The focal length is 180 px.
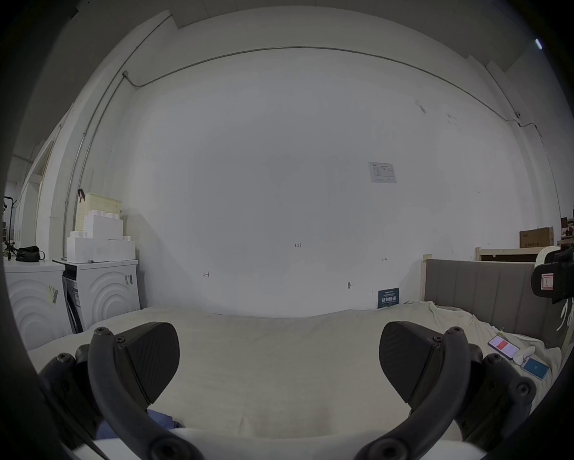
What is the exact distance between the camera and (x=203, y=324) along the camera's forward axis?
34.16 inches

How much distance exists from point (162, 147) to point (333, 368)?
1970mm

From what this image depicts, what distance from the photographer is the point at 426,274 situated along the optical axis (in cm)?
102.9

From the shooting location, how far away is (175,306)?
1144 mm

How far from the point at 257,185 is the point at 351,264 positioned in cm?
83.3

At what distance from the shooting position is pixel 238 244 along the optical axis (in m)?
1.184

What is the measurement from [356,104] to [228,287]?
1.814 meters

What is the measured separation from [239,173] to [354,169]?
2.718 feet

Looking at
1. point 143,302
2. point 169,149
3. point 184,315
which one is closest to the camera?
point 184,315

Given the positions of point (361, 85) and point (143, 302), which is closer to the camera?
point (143, 302)

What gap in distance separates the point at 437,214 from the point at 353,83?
1423 mm

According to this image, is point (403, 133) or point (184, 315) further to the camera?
point (403, 133)

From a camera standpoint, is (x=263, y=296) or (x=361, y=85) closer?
(x=263, y=296)

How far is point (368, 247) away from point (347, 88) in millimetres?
1447

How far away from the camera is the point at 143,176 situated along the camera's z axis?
127.2 centimetres

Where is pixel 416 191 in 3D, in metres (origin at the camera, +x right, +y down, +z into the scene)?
(1.029, -0.310, 1.187)

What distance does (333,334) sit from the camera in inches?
30.39

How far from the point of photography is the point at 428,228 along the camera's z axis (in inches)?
45.38

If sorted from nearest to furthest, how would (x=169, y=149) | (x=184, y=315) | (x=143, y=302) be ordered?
1. (x=184, y=315)
2. (x=143, y=302)
3. (x=169, y=149)

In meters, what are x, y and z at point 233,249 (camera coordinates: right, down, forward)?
(-0.357, 0.129, 1.181)

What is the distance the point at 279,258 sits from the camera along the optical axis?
116.7 centimetres

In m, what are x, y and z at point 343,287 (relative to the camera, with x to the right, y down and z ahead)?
(0.375, 0.382, 1.135)

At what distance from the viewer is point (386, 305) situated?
1109mm
